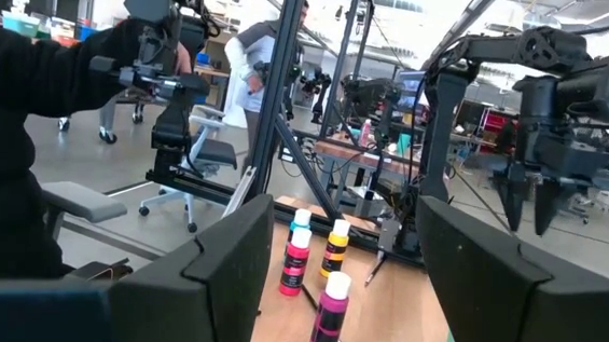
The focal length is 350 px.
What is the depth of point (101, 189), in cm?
272.3
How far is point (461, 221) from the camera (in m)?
0.085
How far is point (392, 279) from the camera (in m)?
0.651
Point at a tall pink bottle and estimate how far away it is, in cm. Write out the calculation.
Pixel: (335, 295)
Opposite edges: (318, 307), (345, 313)
Size in pixels = sqrt((345 - 318)^2 + (313 - 307)^2) = 28 px
Physical size ≈ 3.3 cm
Depth = focal length * physical size / size in pixels = 350 * 3.3 / 28 = 41.2 cm
